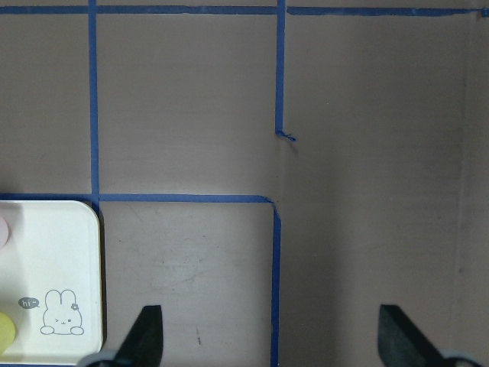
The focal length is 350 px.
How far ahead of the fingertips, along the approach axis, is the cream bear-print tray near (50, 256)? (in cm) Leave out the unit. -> 31
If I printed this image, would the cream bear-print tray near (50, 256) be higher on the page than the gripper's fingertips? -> yes
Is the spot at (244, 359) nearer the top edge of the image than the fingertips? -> no
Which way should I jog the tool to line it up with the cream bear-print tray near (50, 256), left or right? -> left
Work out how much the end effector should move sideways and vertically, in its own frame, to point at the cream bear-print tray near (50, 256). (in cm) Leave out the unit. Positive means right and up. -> (-28, -7)
